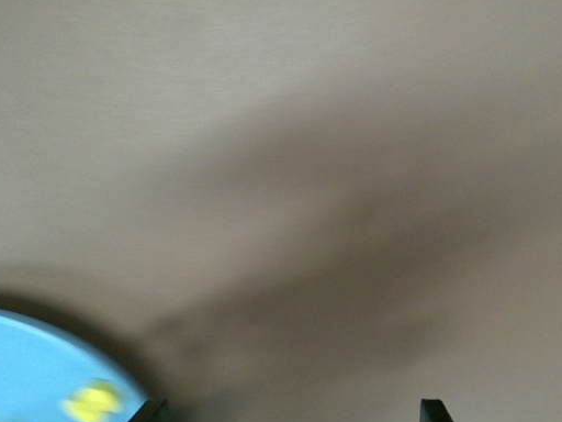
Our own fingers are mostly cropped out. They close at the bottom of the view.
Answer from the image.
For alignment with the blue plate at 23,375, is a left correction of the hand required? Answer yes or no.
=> Yes.
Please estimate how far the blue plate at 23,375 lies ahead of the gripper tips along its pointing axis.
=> 5.7cm.
